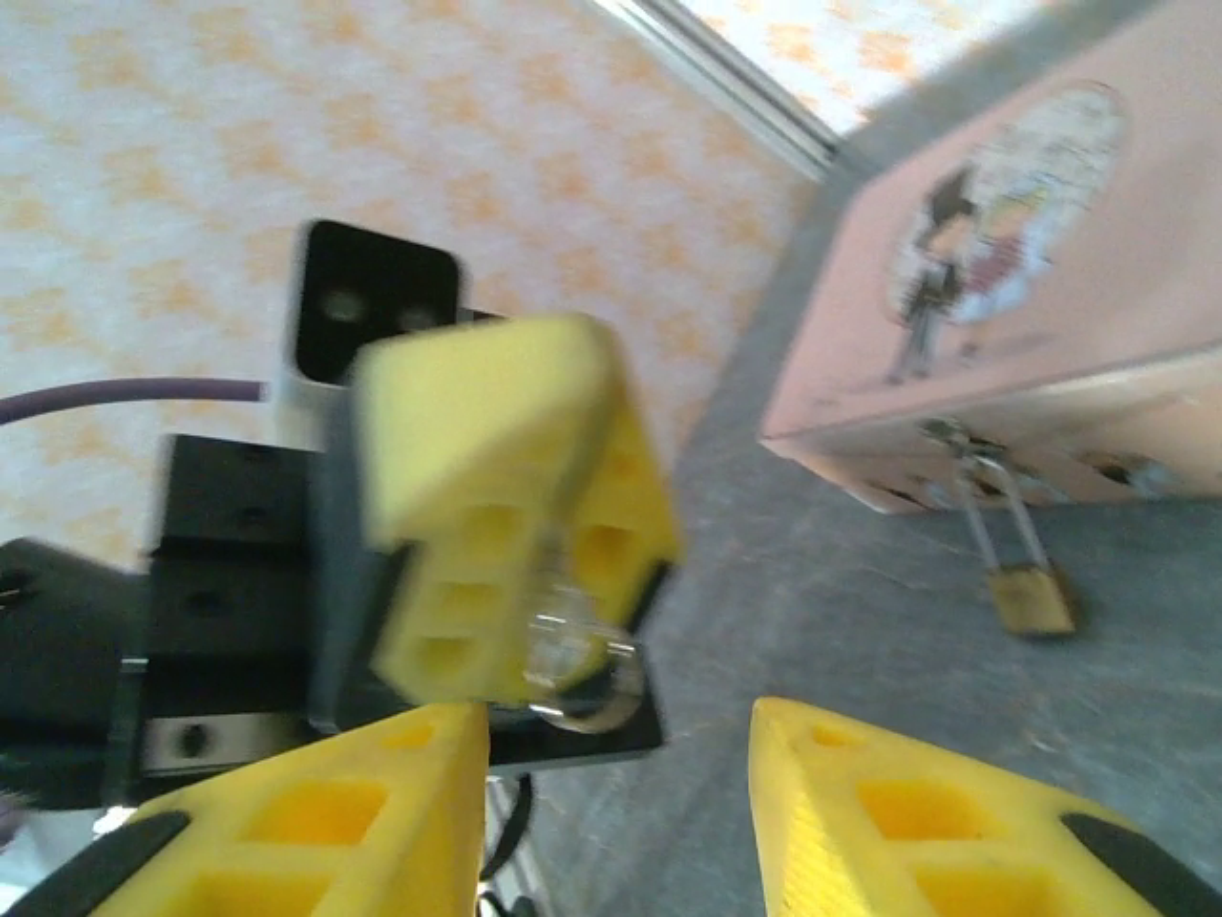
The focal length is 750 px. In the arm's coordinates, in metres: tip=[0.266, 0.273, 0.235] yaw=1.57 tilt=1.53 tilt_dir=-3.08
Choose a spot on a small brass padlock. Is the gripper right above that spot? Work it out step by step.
Small brass padlock: pixel (1033, 598)
Where the gripper would land: below the image
Offset right in the image ≈ -0.004 m
Offset up in the image ≈ 0.157 m
Image right, in the arm's axes = (cos(yaw), sin(yaw)) = (cos(1.57), sin(1.57)) = (0.001, 1.000)
Image up, in the arm's axes = (-sin(yaw), cos(yaw)) = (-1.000, 0.001)
Move = offset right × image right + offset up × image up = -0.004 × (0.001, 1.000) + 0.157 × (-1.000, 0.001) = (-0.157, -0.004) m
New position = tip + move = (0.266, 0.273) + (-0.157, -0.004) = (0.109, 0.269) m
Distance to move = √((-0.157)² + (-0.004)²) = 0.157 m
Lined up (within 0.02 m)? 0.157 ≥ 0.02, so no
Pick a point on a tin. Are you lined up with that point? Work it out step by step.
Tin: pixel (1012, 287)
Where the gripper would land: below the image
Offset right in the image ≈ 0.077 m
Offset up in the image ≈ 0.213 m
Image right, in the arm's axes = (cos(yaw), sin(yaw)) = (cos(1.57), sin(1.57)) = (0.001, 1.000)
Image up, in the arm's axes = (-sin(yaw), cos(yaw)) = (-1.000, 0.001)
Move = offset right × image right + offset up × image up = 0.077 × (0.001, 1.000) + 0.213 × (-1.000, 0.001) = (-0.213, 0.077) m
New position = tip + move = (0.266, 0.273) + (-0.213, 0.077) = (0.053, 0.350) m
Distance to move = √((-0.213)² + 0.077²) = 0.226 m
Lined up (within 0.02 m)? 0.226 ≥ 0.02, so no
